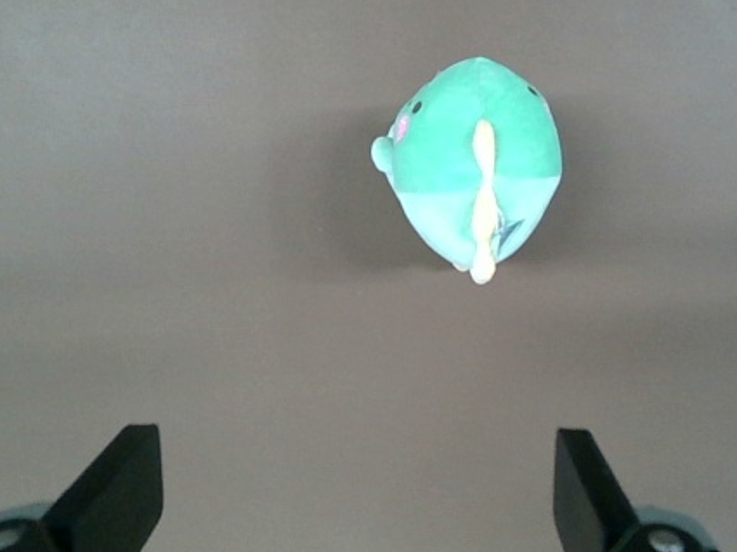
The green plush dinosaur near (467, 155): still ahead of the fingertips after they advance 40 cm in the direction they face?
no
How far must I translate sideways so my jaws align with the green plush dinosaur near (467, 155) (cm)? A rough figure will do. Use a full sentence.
The sideways correction needed to align the end effector with the green plush dinosaur near (467, 155) is 5 cm right.
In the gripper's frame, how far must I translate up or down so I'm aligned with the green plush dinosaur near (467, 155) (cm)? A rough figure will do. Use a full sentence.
The up/down move of the end effector in its own frame that lines it up with the green plush dinosaur near (467, 155) is 6 cm up.
